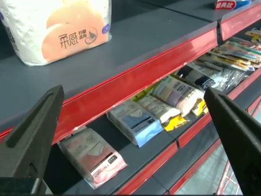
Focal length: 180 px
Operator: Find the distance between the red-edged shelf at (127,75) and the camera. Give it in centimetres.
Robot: Roughly 26.9 centimetres.
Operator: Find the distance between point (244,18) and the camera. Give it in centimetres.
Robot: Roughly 45.9 centimetres.
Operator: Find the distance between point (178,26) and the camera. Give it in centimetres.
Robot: Roughly 37.8 centimetres.
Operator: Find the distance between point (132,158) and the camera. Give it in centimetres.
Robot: Roughly 62.3 centimetres.
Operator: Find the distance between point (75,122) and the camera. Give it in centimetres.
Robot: Roughly 23.1 centimetres.
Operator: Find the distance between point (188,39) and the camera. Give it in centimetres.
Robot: Roughly 34.5 centimetres.
